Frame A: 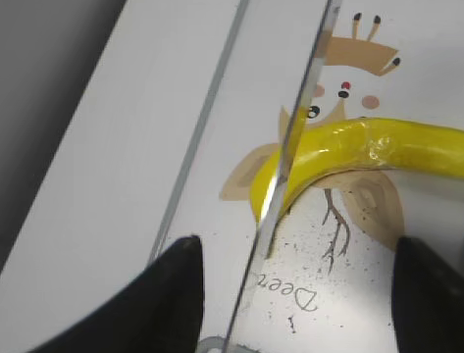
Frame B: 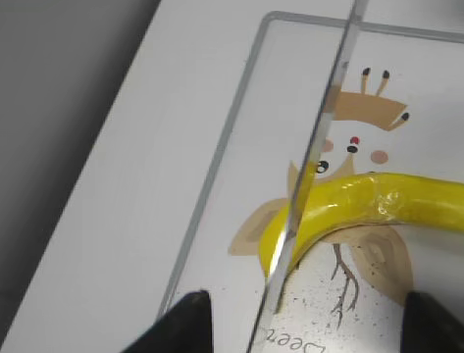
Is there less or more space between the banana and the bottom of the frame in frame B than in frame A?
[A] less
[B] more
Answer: A
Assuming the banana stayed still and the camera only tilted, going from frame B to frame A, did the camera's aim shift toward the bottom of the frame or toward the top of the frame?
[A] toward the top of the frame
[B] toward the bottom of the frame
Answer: B
